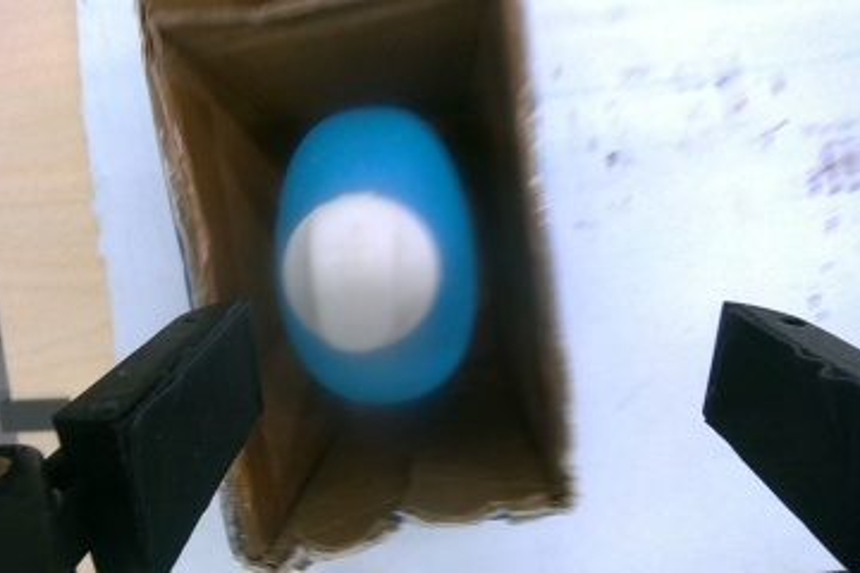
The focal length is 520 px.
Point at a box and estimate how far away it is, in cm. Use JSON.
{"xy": [347, 469], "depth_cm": 19.0}
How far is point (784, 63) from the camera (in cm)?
29.4
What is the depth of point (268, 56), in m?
0.164
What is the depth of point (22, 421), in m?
0.328
